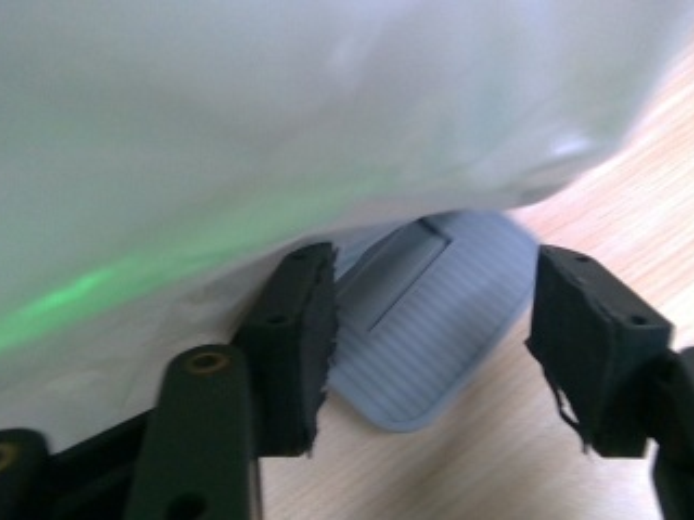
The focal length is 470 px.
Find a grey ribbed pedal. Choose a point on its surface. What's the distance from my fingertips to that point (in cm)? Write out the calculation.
Where the fingertips would meet: at (437, 291), depth ~ 11.4 cm
Grey ribbed pedal: at (432, 293), depth ~ 13.5 cm
Forward = object depth - fingertip depth = 13.5 - 11.4 = 2.1 cm
Right of the fingertips ~ 0.1 cm
Down from the fingertips ~ 0.2 cm
Total distance = sqrt(forward**2 + right**2 + down**2) = sqrt(2.1**2 + 0.1**2 + 0.2**2) = 2.1 cm
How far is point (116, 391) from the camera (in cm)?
12.1
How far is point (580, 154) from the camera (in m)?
0.148
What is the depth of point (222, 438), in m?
0.056
